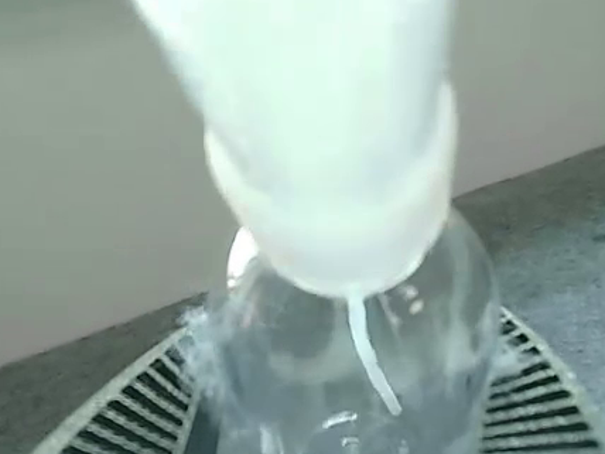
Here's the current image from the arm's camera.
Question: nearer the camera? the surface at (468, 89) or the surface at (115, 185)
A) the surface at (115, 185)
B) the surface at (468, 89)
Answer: A) the surface at (115, 185)

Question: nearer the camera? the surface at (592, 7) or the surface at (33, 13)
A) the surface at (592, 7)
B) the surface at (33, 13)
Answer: B) the surface at (33, 13)

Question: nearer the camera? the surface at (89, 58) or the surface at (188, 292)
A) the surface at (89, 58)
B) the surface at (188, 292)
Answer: A) the surface at (89, 58)

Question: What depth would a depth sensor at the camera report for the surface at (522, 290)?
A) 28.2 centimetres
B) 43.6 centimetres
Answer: B) 43.6 centimetres

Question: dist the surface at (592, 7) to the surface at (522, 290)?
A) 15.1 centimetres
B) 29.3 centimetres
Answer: B) 29.3 centimetres

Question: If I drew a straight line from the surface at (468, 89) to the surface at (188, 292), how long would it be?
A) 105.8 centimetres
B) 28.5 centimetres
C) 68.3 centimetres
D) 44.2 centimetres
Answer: B) 28.5 centimetres

